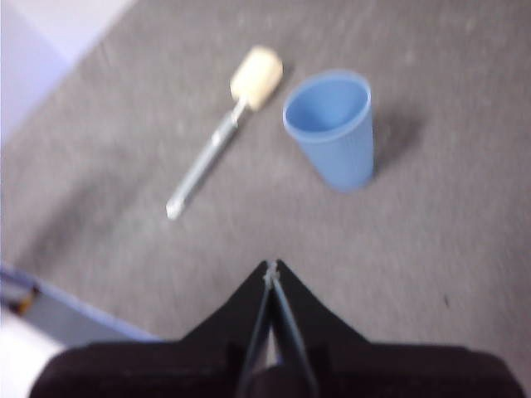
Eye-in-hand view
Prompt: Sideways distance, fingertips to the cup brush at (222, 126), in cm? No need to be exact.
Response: Left: 7 cm.

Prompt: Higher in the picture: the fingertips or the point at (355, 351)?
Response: The fingertips.

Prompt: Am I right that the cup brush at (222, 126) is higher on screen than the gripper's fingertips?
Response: Yes.

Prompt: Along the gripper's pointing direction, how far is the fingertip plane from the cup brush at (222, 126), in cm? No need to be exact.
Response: About 40 cm.

